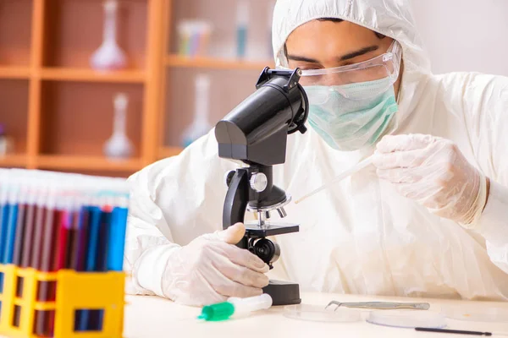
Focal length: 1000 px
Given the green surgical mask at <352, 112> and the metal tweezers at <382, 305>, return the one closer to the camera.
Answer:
the metal tweezers
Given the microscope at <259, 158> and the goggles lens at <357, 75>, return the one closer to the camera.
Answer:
the microscope
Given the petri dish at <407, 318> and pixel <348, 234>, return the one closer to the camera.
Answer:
the petri dish at <407, 318>
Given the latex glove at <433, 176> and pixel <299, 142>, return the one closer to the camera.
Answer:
the latex glove at <433, 176>
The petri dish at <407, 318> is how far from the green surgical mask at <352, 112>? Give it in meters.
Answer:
0.39 metres
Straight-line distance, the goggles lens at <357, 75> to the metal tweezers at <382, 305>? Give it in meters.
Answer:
0.36 metres
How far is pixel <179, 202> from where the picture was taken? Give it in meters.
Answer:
1.46 metres
